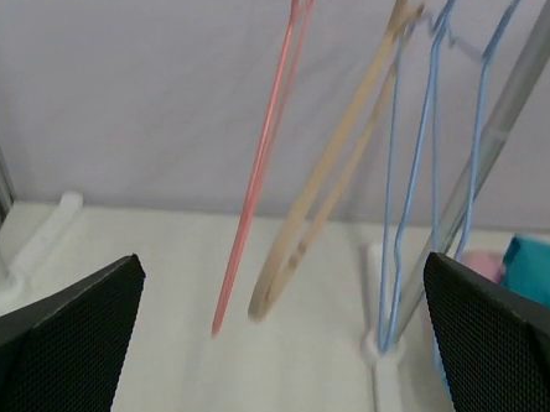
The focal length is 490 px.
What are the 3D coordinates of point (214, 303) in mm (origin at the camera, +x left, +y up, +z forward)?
(85, -139, 688)

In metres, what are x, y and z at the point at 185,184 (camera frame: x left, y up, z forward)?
(0.144, 0.034, 0.780)

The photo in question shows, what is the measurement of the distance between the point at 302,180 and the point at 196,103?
214mm

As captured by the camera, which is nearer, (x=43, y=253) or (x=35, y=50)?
(x=35, y=50)

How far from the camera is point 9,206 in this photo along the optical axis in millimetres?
771

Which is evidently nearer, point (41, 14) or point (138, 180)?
point (41, 14)

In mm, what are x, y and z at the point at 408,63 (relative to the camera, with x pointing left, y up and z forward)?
(-178, 191, 643)

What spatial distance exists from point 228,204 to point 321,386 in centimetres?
33.6

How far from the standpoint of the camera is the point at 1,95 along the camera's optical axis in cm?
65.5

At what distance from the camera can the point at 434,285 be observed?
14.1cm

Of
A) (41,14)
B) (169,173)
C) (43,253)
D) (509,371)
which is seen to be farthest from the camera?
(169,173)

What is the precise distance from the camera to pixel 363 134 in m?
0.68

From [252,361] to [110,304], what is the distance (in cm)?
54.0

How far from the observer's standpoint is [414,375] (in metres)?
0.64

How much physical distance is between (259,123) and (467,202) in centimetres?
35.4

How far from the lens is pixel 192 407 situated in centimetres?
58.2

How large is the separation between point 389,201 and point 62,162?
1.718 ft

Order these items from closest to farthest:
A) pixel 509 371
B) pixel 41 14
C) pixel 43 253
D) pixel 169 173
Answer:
pixel 509 371 → pixel 41 14 → pixel 43 253 → pixel 169 173

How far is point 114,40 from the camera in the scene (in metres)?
0.60

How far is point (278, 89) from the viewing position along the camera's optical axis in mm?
653

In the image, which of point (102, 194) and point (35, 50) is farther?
point (102, 194)

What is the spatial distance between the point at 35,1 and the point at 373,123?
44.5cm

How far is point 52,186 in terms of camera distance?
30.28 inches
